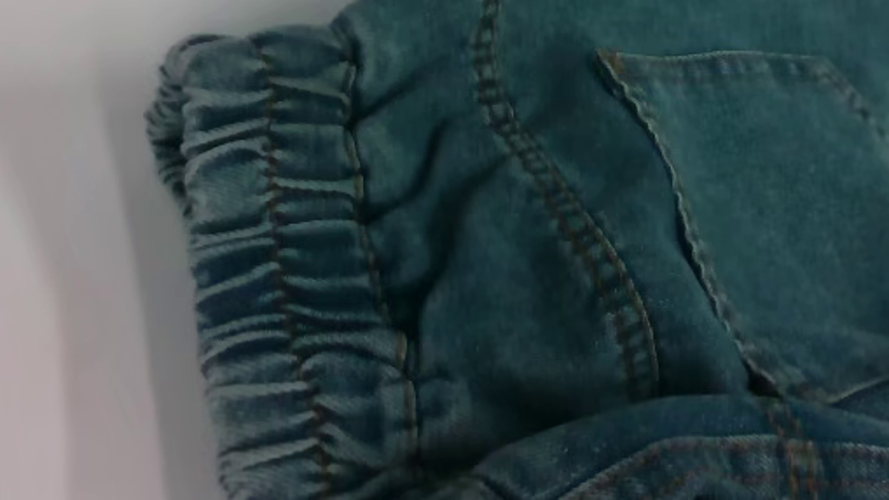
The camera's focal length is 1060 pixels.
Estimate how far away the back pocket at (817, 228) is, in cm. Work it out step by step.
Actual span ≈ 11.0 cm
Edges: (739, 53), (884, 378)
Apparent span = √((884 - 739)² + (378 - 53)²) = 356 px
Depth = focal length × actual span / apparent span = 1060 × 11.0 / 356 = 32.8 cm
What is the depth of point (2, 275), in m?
0.217
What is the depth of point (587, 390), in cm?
25.3
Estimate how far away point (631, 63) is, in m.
0.316
